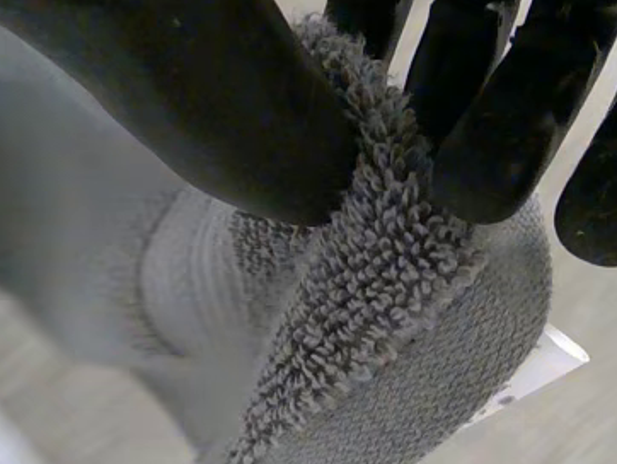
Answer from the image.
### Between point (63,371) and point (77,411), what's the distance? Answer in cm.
3.9 cm

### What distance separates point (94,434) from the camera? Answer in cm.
59.9 cm

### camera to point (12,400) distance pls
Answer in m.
0.624 m

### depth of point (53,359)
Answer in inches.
24.6 in

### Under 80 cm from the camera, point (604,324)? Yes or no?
yes

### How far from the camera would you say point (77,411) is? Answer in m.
0.607 m

